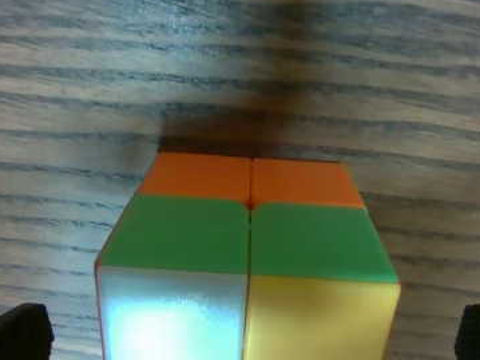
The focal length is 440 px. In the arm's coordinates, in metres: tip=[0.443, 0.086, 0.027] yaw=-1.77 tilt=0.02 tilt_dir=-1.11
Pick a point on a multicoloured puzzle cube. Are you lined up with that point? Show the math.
Multicoloured puzzle cube: pixel (249, 284)
Where the gripper would land: (246, 330)
Error right in the picture ≈ 0.000 m
Error up in the picture ≈ 0.025 m
Picture right, in the arm's axes = (cos(yaw), sin(yaw)) = (cos(-1.77), sin(-1.77)) = (-0.198, -0.980)
Picture up, in the arm's axes = (-sin(yaw), cos(yaw)) = (0.980, -0.198)
Move = error right · picture right + error up · picture up = 0.000 · (-0.198, -0.980) + 0.025 · (0.980, -0.198) = (0.025, -0.005) m
Target = tip + move = (0.443, 0.086) + (0.025, -0.005) = (0.468, 0.081) m
Length of the move = √(0.025² + (-0.005)²) = 0.025 m
Lined up (within 0.02 m)? 0.025 ≥ 0.02, so no
